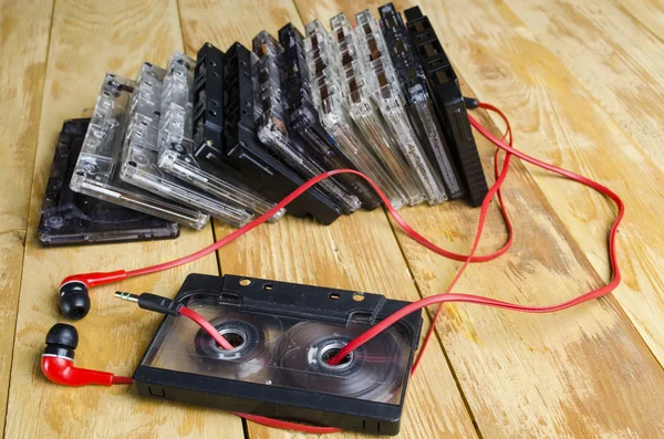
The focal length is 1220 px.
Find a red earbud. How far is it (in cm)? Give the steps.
Pixel: (65, 359)
Endpoints: (47, 335), (100, 385)
Size in pixels = sqrt((100 - 47)**2 + (385 - 335)**2) = 73 px
True size ~ 2.8 cm
Depth = focal length * true size / size in pixels = 1220 * 2.8 / 73 = 46.8 cm
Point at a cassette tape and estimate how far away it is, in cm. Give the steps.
Pixel: (284, 354)
Endpoints: (152, 341), (408, 365)
Size in pixels = sqrt((408 - 152)**2 + (365 - 341)**2) = 257 px
True size ~ 10.1 cm
Depth = focal length * true size / size in pixels = 1220 * 10.1 / 257 = 47.9 cm
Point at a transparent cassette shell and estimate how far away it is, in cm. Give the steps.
Pixel: (395, 105)
Endpoints: (358, 14), (435, 202)
Size in pixels = sqrt((435 - 358)**2 + (202 - 14)**2) = 203 px
True size ~ 9.0 cm
Depth = focal length * true size / size in pixels = 1220 * 9.0 / 203 = 54.1 cm
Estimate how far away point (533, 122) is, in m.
0.628
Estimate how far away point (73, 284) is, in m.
0.507
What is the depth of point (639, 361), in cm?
49.2
